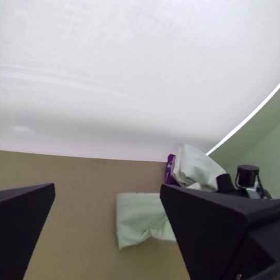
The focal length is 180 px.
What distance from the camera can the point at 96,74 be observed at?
43.5 centimetres

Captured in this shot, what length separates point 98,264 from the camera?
1.310ft

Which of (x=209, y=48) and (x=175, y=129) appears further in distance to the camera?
(x=175, y=129)

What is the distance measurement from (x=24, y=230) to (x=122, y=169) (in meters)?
0.618

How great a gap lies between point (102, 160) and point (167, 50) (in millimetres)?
435

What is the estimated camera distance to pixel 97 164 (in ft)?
2.032

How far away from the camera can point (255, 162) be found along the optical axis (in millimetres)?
1600

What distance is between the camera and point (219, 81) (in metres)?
0.649

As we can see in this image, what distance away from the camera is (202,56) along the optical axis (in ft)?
1.680

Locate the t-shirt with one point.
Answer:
[140, 215]

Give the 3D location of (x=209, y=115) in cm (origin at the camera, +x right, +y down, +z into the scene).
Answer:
(34.6, -11.7, 83.5)

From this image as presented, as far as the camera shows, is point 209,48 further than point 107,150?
No

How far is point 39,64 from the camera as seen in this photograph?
0.340 m

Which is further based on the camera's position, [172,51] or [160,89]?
[160,89]

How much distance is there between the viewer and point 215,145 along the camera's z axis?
1.198 metres

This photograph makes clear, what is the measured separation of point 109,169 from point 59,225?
280 millimetres

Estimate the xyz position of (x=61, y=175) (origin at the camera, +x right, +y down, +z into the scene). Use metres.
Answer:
(-0.241, 0.110, 0.509)

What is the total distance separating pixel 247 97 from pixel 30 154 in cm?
104.5
